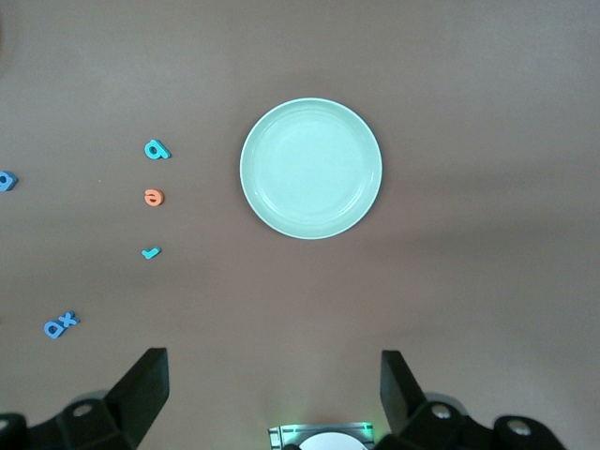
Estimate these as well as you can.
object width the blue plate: 197 millimetres
